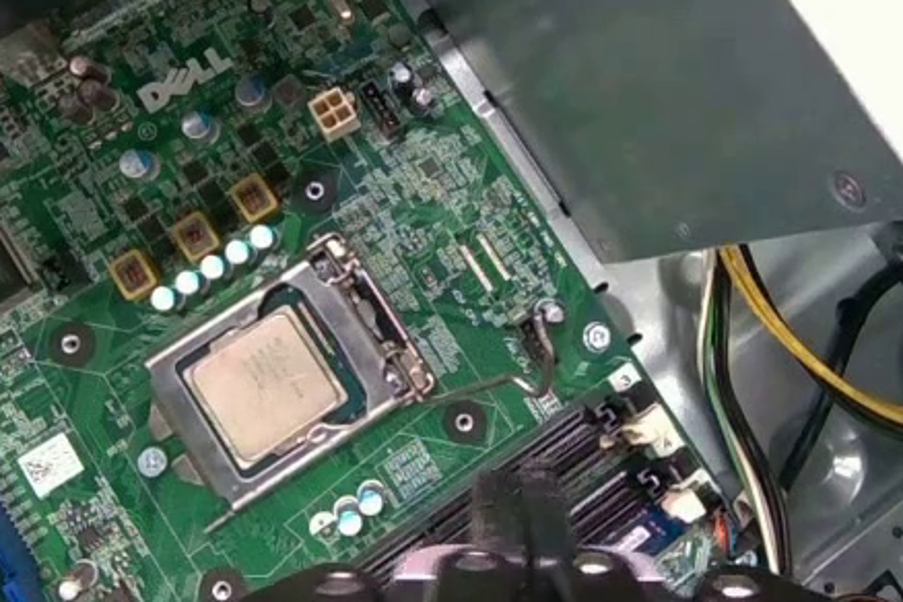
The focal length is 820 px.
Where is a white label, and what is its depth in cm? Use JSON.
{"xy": [52, 462], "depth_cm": 20.9}
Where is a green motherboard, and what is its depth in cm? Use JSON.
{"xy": [205, 106], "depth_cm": 22.7}
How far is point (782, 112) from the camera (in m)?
0.109
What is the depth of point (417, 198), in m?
0.228
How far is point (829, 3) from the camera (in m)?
0.094
